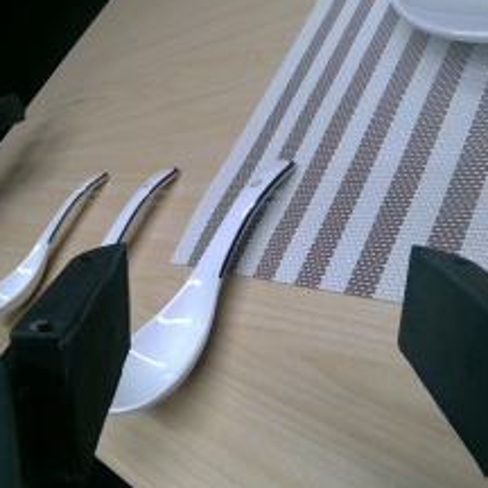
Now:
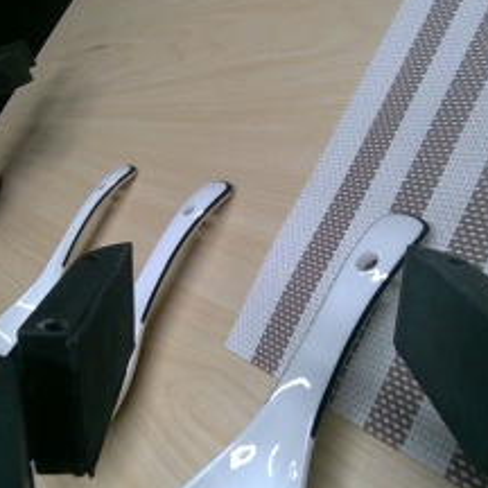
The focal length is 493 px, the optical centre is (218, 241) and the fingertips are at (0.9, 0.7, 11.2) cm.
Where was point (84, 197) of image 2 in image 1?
[64, 200]
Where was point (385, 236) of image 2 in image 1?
[270, 170]
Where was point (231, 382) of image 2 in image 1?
[173, 280]
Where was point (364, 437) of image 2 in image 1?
[254, 281]
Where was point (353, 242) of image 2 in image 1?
[253, 182]
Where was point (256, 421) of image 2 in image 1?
[179, 294]
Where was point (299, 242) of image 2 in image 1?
[220, 191]
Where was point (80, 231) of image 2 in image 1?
[61, 221]
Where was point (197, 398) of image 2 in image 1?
[150, 296]
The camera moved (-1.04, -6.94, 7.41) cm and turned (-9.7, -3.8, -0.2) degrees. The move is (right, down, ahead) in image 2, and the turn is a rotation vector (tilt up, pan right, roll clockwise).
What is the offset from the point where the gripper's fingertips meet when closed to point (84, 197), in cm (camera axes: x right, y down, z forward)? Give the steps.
Same point in image 1: (64, 200)
Lens distortion: small
Without the rotation = (64, 200) rotated by (9.7, 3.8, 0.2) degrees = (96, 115)
Shift in y = 115 - 197 = -82 px
Pixels from centre = 115 - 241 = -126 px
Depth = (focal length × move down - pixels from centre × move ahead) / shift = (493 × (-6.94) - (-126) × 7.41) / (-82) = (-3421.42 - (-933.66)) / (-82) = -2487.76 / (-82) = 30.3 cm
Right of the camera = (x - centre x) × depth / focal length = (84 - 218) × 30.3 / 493 = -8.2 cm
Down from the camera = (y - centre y) × depth / focal length = (197 - 241) × 30.3 / 493 = -2.7 cm
Offset = (right, down, depth) - fingertips = (-8.2, -2.7, 30.3) - (0.9, 0.7, 11.2) = (-9.1, -3.4, 19.1) cm
Between the fingers? no
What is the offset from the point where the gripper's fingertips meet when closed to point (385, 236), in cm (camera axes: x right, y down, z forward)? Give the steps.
Same point in image 1: (270, 170)
Lens distortion: small
Without the rotation = (270, 170) rotated by (9.7, 3.8, 0.2) degrees = (307, 81)
Shift in y = 81 - 236 = -155 px
Pixels from centre = 81 - 241 = -160 px
Depth = (focal length × move down - pixels from centre × move ahead) / shift = (493 × (-6.94) - (-160) × 7.41) / (-155) = (-3421.42 - (-1185.6)) / (-155) = -2235.82 / (-155) = 14.4 cm
Right of the camera = (x - centre x) × depth / focal length = (385 - 218) × 14.4 / 493 = 4.9 cm
Down from the camera = (y - centre y) × depth / focal length = (236 - 241) × 14.4 / 493 = -0.1 cm
Offset = (right, down, depth) - fingertips = (4.9, -0.1, 14.4) - (0.9, 0.7, 11.2) = (4.0, -0.8, 3.2) cm
Between the fingers? no
